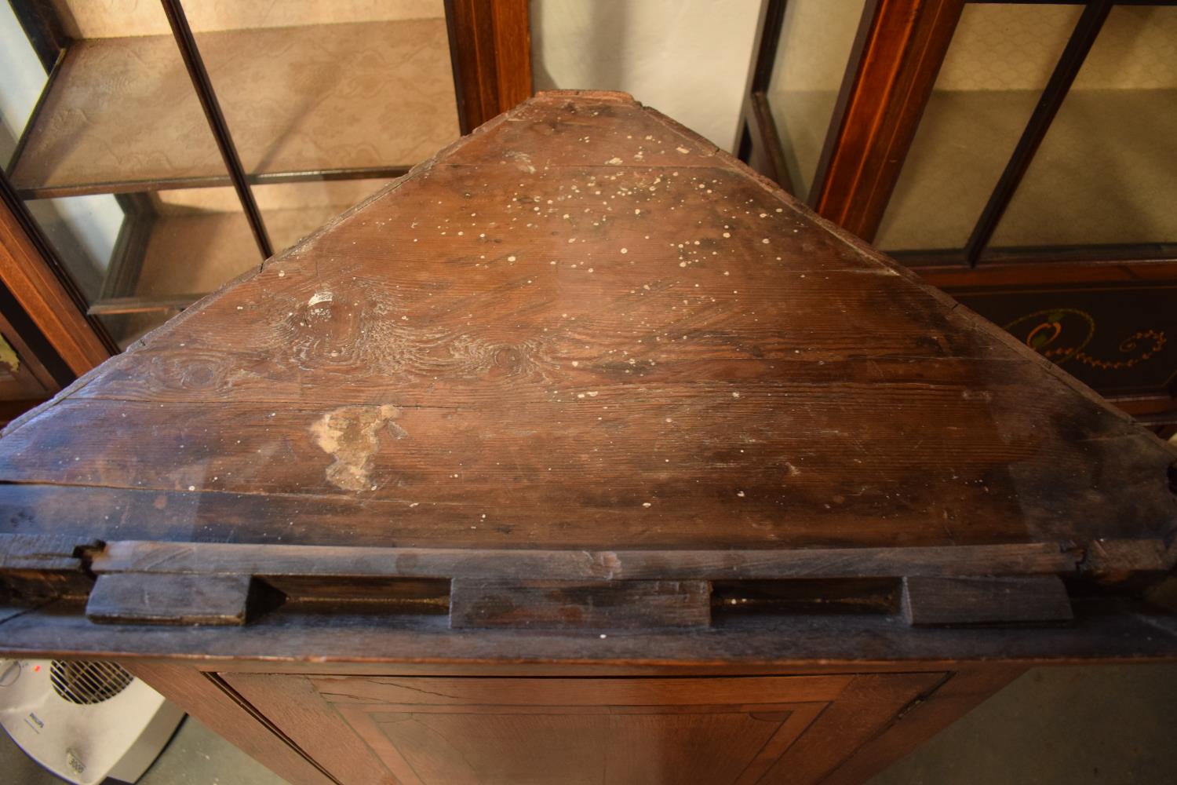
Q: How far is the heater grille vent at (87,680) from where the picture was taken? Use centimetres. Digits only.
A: 122.4
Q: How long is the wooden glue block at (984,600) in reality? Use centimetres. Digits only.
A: 11.4
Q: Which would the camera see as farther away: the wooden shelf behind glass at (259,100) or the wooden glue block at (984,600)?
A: wooden shelf behind glass
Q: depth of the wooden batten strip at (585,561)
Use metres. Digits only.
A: 0.657
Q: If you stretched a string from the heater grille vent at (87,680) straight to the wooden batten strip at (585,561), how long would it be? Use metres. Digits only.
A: 0.893
